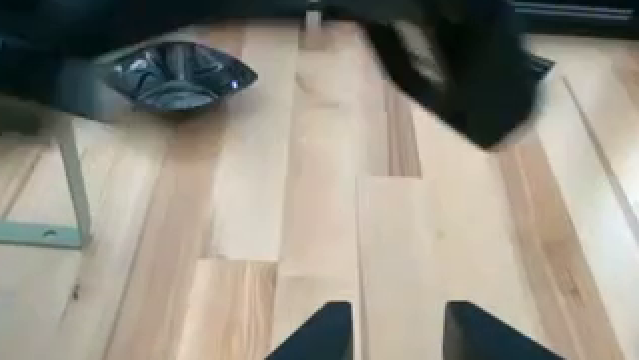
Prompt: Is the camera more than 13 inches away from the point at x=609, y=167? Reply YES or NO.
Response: YES

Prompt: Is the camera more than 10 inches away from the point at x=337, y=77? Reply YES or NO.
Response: YES

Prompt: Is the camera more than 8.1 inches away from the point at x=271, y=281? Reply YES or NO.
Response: YES

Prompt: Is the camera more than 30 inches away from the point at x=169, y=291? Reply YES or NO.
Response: NO

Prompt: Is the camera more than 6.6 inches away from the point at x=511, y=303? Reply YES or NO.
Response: YES

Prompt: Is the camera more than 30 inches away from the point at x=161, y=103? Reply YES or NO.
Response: NO

